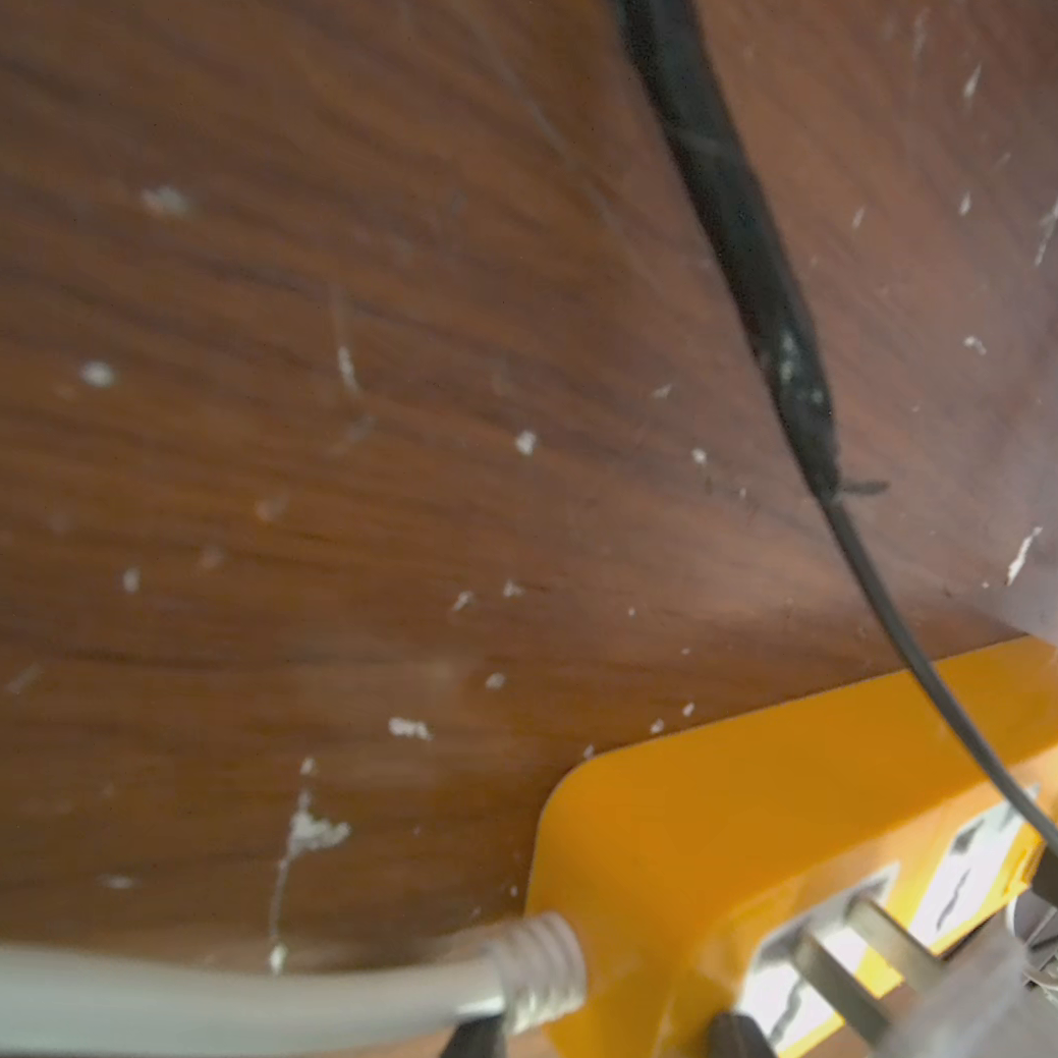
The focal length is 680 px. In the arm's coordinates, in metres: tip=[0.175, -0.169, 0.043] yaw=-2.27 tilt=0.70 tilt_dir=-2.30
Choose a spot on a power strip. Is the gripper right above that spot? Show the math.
Power strip: at (733, 823)
Where the gripper would land: (598, 1003)
Offset right in the picture ~ 0.022 m
Offset up in the picture ~ 0.019 m
Picture right, in the arm's axes = (cos(yaw), sin(yaw)) = (cos(-2.27), sin(-2.27)) = (-0.644, -0.765)
Picture up, in the arm's axes = (-sin(yaw), cos(yaw)) = (0.765, -0.644)
Move = offset right * picture right + offset up * picture up = 0.022 * (-0.644, -0.765) + 0.019 * (0.765, -0.644) = (0.000, -0.029) m
Goal = tip + move = (0.175, -0.169) + (0.000, -0.029) = (0.175, -0.198) m
Distance to move = sqrt(0.000**2 + (-0.029)**2) = 0.029 m
Lined up (within 0.02 m)? 0.029 >= 0.02, so no
